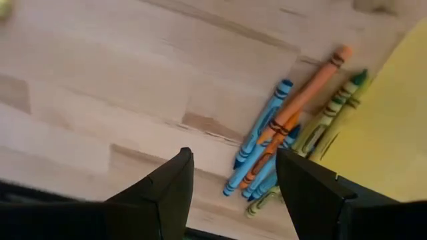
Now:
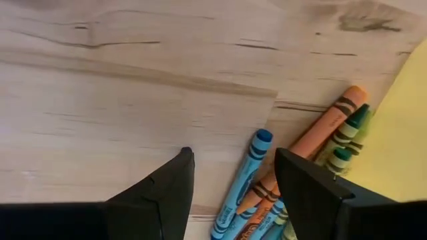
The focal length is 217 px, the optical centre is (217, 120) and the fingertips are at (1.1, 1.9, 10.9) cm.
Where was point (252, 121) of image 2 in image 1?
[280, 68]
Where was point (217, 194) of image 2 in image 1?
[248, 122]
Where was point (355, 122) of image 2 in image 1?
[357, 82]
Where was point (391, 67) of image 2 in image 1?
[389, 43]
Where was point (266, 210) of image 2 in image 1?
[278, 142]
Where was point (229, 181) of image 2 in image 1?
[259, 113]
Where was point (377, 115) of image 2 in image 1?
[374, 79]
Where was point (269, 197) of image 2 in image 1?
[281, 130]
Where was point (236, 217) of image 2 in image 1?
[257, 145]
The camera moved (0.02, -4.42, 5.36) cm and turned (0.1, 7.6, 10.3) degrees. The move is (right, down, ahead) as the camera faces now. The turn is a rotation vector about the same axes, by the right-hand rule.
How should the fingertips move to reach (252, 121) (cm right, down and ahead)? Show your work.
In image 1: (280, 68)
Lens distortion: small
With the camera's turn undone = (280, 68) rotated by (-0.1, -7.6, -10.3) degrees = (240, 62)
Disparity in y = 62 − 121 = -59 px
Pixels from centre = 62 − 120 = -58 px
Depth = (focal length × move down − pixels from centre × move ahead) / disparity = (217 × (-4.42) − (-58) × 5.36) / (-59) = (-959.14 − (-310.88)) / (-59) = -648.26 / (-59) = 11.0 cm
Right of the camera = (x − centre x) × depth / focal length = (252 − 217) × 11.0 / 217 = 1.8 cm
Down from the camera = (y − centre y) × depth / focal length = (121 − 120) × 11.0 / 217 = 0.1 cm
Offset = (right, down, depth) − fingertips = (1.8, 0.1, 11.0) − (1.1, 1.9, 10.9) = (0.7, -1.8, 0.1) cm
Would closing now pinch that exact spot? maybe
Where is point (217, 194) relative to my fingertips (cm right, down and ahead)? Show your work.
In image 1: (248, 122)
Lens distortion: small
With the camera's turn undone = (248, 122) rotated by (-0.1, -7.6, -10.3) degrees = (219, 119)
Disparity in y = 119 − 194 = -75 px
Pixels from centre = 119 − 120 = -1 px
Depth = (focal length × move down − pixels from centre × move ahead) / disparity = (217 × (-4.42) − (-1) × 5.36) / (-75) = (-959.14 − (-5.36)) / (-75) = -953.78 / (-75) = 12.7 cm
Right of the camera = (x − centre x) × depth / focal length = (217 − 217) × 12.7 / 217 = 0.0 cm
Down from the camera = (y − centre y) × depth / focal length = (194 − 120) × 12.7 / 217 = 4.3 cm
Offset = (right, down, depth) − fingertips = (0.0, 4.3, 12.7) − (1.1, 1.9, 10.9) = (-1.1, 2.4, 1.8) cm
Would closing now pinch that exact spot? no
